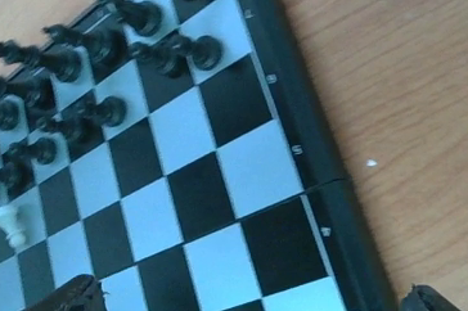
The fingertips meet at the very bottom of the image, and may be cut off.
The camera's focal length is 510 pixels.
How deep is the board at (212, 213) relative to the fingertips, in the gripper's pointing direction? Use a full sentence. The gripper's remaining advance to be level with the board at (212, 213) is 106 mm.
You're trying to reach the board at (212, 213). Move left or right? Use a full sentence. With respect to the fingers, the board at (212, 213) is located on the left.
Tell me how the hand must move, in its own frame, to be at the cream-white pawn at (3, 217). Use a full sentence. In the gripper frame, the offset from the fingertips to the cream-white pawn at (3, 217) is 144 mm left, 103 mm down and 158 mm forward.
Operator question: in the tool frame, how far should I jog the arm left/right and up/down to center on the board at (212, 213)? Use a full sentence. To center the board at (212, 213) on the tool axis, the gripper moves 19 mm left and 59 mm down.
